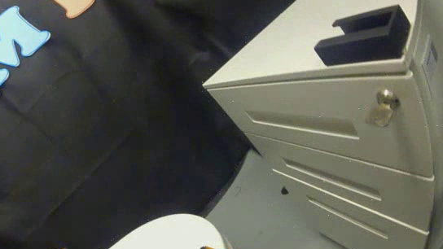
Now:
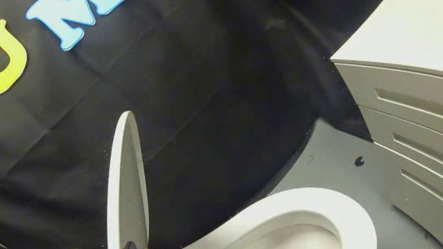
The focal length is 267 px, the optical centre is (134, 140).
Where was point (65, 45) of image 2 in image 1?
out of view
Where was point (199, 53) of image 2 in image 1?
[116, 91]
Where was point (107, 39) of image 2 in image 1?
[29, 79]
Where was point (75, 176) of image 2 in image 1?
[0, 210]
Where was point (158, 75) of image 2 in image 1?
[75, 113]
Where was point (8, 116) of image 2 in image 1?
out of view
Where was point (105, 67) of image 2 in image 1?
[26, 108]
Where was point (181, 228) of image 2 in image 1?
out of view
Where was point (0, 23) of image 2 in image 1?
out of view
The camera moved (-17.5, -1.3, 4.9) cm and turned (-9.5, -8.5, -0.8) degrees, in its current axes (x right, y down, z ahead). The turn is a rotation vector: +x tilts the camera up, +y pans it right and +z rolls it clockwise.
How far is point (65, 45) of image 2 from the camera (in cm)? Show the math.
In image 1: out of view, so can't triangulate
Depth ≈ 96.2 cm
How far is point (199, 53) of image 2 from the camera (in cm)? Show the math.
In image 1: (116, 91)
Lens distortion: too large to triangulate
Depth ≈ 102.3 cm
